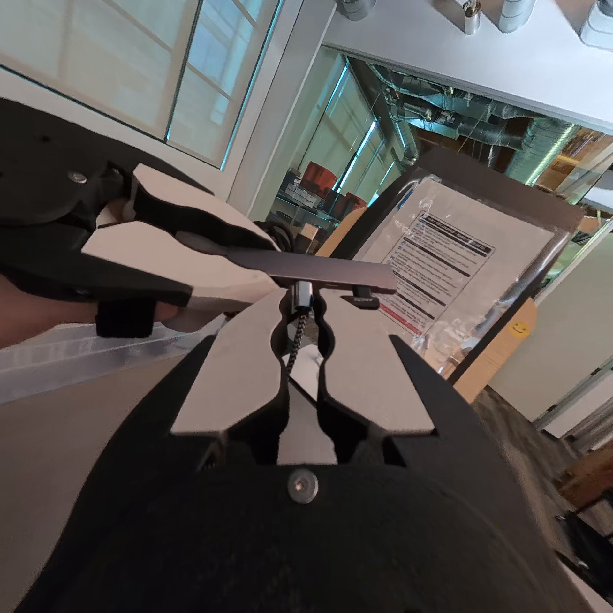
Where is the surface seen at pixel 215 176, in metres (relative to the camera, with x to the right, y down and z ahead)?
(-1.106, -1.583, 3.121)

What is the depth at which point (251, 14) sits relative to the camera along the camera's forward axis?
2488 millimetres

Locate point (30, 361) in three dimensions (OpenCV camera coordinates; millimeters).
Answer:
(-257, 52, 240)

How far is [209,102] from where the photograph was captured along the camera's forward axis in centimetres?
268.0

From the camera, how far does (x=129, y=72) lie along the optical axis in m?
2.105

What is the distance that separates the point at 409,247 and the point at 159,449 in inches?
17.58

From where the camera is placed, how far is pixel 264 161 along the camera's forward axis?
3.115 metres

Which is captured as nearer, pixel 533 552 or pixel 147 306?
pixel 533 552

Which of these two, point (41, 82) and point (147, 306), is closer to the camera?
point (147, 306)

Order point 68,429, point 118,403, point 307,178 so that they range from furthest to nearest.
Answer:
point 307,178 > point 118,403 > point 68,429

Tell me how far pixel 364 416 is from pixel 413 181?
0.484 meters

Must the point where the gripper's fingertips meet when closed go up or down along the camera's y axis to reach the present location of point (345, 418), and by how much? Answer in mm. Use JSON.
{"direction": "down", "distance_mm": 37}

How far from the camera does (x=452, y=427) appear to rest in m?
0.064

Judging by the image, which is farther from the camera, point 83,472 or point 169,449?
point 83,472

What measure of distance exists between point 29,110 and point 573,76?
3.136 metres

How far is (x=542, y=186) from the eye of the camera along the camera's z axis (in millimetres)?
4232

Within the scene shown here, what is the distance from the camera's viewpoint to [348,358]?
85 mm

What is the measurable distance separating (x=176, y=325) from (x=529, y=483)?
2974 millimetres

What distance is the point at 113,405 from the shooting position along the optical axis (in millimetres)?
298

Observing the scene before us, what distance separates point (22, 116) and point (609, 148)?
331.2 cm

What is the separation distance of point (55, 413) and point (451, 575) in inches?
14.43

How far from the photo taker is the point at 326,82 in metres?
3.036

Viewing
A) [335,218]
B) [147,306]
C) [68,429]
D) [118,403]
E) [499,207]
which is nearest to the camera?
[147,306]

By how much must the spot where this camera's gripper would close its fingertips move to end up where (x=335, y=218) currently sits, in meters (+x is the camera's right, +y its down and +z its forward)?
(0.536, -1.628, 4.620)

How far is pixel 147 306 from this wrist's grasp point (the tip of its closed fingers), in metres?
0.077

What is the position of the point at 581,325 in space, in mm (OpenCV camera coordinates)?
(3193, 224, 2985)

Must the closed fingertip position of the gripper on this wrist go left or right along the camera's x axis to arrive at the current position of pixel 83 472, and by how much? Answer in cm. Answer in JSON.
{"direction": "left", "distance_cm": 20.5}
